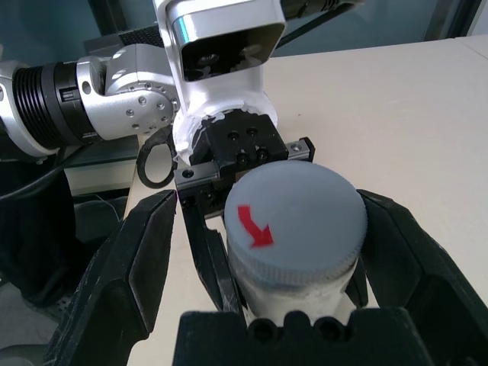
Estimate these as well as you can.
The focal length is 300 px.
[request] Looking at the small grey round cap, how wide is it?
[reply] I'd say 5.0 cm.
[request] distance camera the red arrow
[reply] The red arrow sits about 10.4 cm away.
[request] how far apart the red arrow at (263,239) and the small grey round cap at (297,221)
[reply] Around 1.5 cm, point to point.
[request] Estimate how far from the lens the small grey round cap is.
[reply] I'd estimate 10.8 cm.
